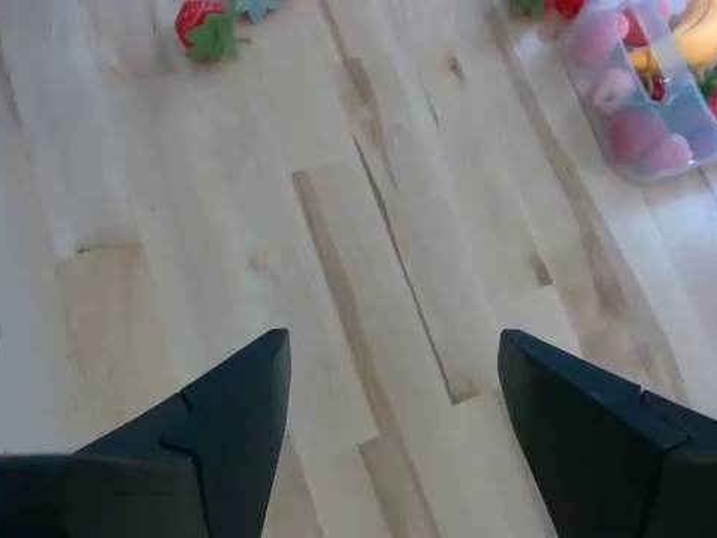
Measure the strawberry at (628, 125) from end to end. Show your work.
Actual size: about 3.0 cm
Opposite edges: (617, 110), (647, 150)
Apparent size = sqrt((647 - 617)^2 + (150 - 110)^2) = 50 px
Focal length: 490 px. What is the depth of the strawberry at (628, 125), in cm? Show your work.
Distance from the camera = focal length * actual size / apparent size = 490 * 3.0 / 50 = 29.4 cm
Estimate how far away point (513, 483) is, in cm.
26.4
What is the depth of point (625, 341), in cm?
29.6
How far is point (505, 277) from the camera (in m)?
0.29
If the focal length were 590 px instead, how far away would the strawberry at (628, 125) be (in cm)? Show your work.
Distance from the camera = focal length * actual size / apparent size = 590 * 3.0 / 50 = 35.4 cm
